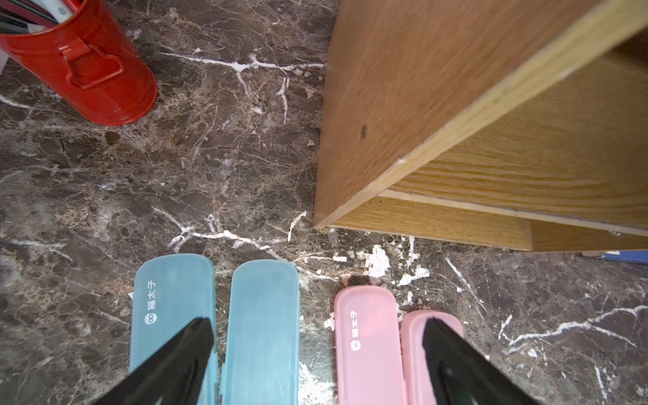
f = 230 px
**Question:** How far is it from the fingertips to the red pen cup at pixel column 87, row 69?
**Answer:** Approx. 28.4 centimetres

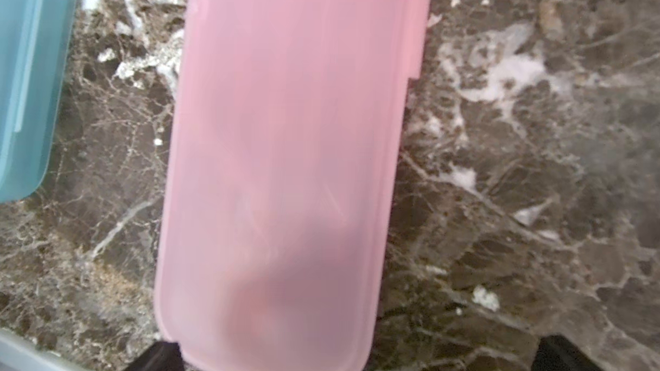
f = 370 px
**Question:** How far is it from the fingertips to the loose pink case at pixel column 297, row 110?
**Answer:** Approx. 6.7 centimetres

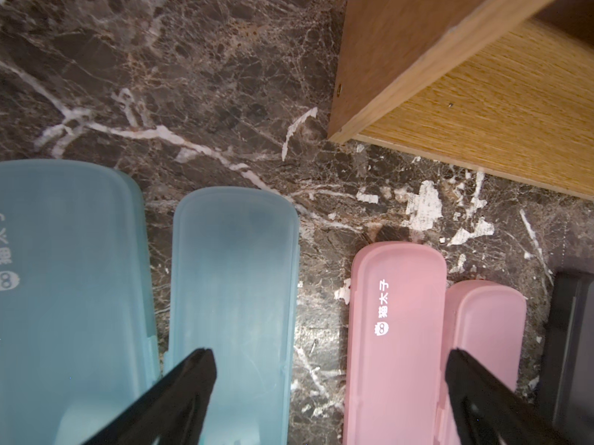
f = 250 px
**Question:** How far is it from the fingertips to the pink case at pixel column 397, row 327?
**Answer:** Approx. 10.6 centimetres

